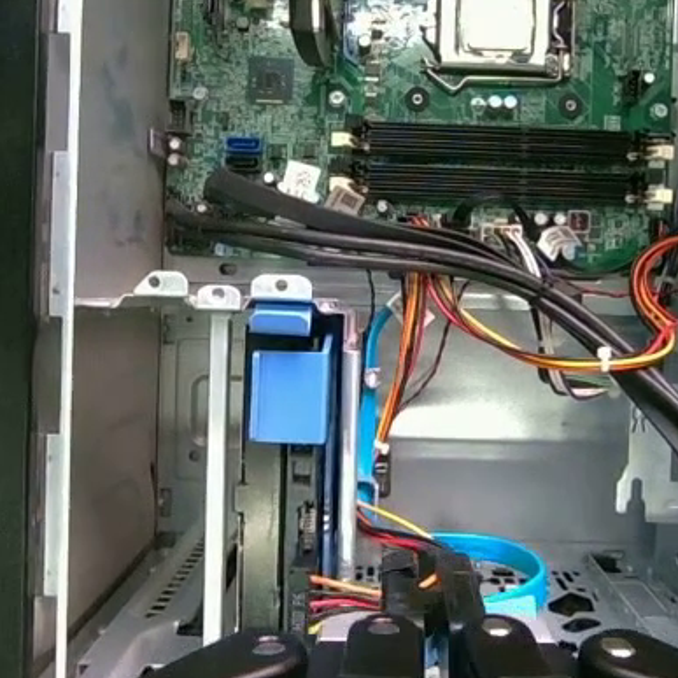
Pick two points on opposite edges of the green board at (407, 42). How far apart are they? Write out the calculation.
True size ≈ 24.2 cm
Endpoints: (174, 42), (671, 42)
Apparent size = 671 − 174 = 497 px
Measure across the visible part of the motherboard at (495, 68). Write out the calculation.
True size ≈ 24.4 cm
Endpoints: (171, 57), (672, 74)
Apparent size = √((672 − 171)² + (74 − 57)²) = 501 px
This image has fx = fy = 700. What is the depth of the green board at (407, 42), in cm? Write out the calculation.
Depth = focal length × true size ÷ apparent size = 700 × 24.2 ÷ 497 = 34.1 cm
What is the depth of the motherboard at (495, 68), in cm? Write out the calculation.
Depth = focal length × true size ÷ apparent size = 700 × 24.4 ÷ 501 = 34.1 cm
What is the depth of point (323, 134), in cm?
33.6
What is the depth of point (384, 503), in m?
0.351
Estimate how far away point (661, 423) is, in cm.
25.3
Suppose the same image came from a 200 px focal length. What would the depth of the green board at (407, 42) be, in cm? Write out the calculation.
Depth = focal length × true size ÷ apparent size = 200 × 24.2 ÷ 497 = 9.7 cm
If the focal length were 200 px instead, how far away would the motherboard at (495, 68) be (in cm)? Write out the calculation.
Depth = focal length × true size ÷ apparent size = 200 × 24.4 ÷ 501 = 9.7 cm
